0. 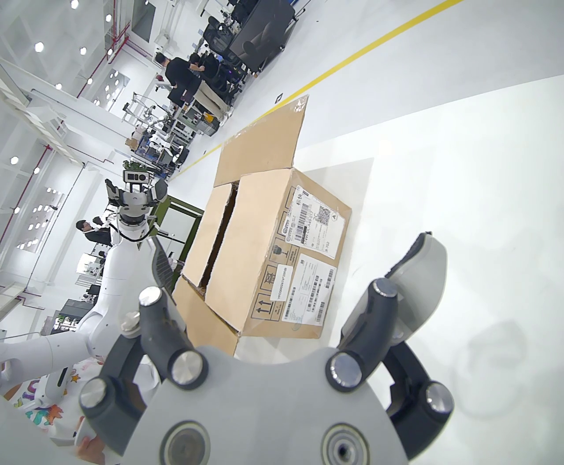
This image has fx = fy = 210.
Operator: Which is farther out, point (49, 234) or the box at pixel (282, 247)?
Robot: Point (49, 234).
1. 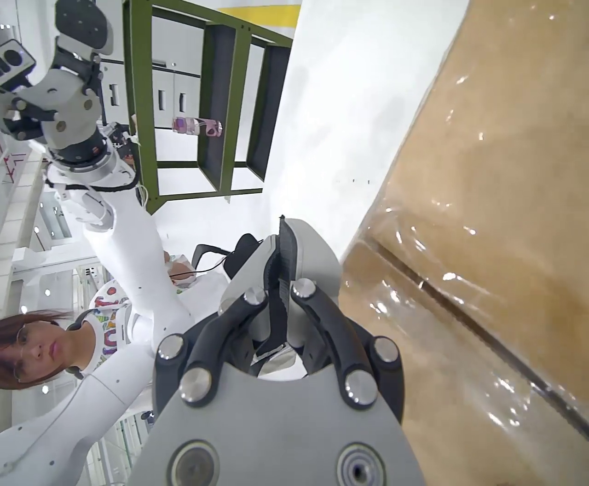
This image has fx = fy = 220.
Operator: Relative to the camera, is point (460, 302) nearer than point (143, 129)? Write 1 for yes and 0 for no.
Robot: 1
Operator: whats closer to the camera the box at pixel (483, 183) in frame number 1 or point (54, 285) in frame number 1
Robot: The box at pixel (483, 183) in frame number 1.
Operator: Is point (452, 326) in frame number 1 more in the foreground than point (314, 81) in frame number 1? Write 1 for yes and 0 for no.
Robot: 1
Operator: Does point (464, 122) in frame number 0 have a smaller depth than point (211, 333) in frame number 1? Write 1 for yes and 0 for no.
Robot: 0
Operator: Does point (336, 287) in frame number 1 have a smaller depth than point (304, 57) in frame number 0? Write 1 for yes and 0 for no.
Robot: 1
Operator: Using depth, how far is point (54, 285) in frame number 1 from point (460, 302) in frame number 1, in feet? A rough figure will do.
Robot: 20 feet.
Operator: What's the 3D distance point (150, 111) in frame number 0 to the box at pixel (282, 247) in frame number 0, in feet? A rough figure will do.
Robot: 21 feet.
